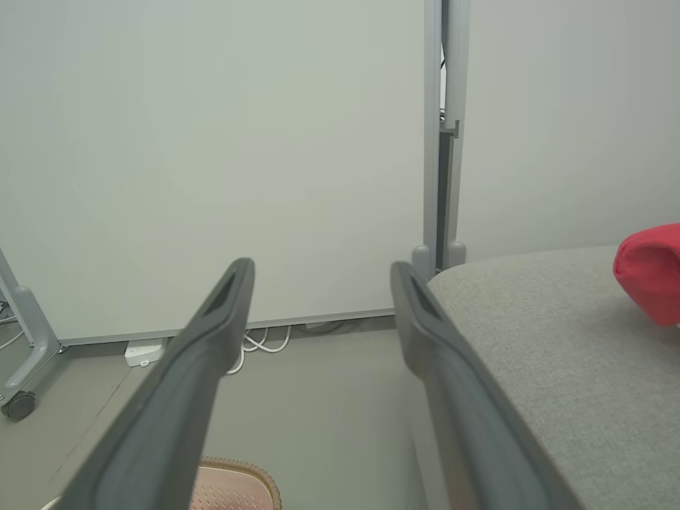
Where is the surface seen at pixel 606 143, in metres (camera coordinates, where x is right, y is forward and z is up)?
(0.541, 0.706, 0.227)

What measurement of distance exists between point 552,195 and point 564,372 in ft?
1.913

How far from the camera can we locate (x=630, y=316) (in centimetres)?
32.8

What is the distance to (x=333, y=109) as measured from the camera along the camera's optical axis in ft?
2.158

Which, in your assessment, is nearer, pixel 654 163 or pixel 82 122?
pixel 82 122

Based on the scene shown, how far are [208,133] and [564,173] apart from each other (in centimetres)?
73.3

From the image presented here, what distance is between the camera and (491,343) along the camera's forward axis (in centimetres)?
34.5

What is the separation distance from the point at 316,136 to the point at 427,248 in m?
0.346

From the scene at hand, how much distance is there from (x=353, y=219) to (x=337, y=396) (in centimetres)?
38.1

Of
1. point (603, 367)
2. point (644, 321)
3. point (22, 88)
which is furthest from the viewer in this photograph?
point (22, 88)

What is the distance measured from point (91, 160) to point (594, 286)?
869mm

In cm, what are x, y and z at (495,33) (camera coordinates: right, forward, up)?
(27.6, 61.3, 39.4)

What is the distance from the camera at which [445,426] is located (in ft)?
0.215

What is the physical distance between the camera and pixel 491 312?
1.254 feet

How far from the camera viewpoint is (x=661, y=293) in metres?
0.263

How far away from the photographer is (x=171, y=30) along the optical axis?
58.6 centimetres

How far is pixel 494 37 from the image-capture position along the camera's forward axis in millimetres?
616

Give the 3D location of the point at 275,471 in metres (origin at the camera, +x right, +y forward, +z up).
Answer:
(-0.114, 0.604, -0.382)

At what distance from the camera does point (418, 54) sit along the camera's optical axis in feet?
2.043

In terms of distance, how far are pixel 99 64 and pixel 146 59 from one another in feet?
0.300

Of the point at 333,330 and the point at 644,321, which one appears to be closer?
the point at 644,321

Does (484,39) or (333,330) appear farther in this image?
(333,330)

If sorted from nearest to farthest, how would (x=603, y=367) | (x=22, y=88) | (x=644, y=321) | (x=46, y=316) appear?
(x=603, y=367), (x=644, y=321), (x=22, y=88), (x=46, y=316)
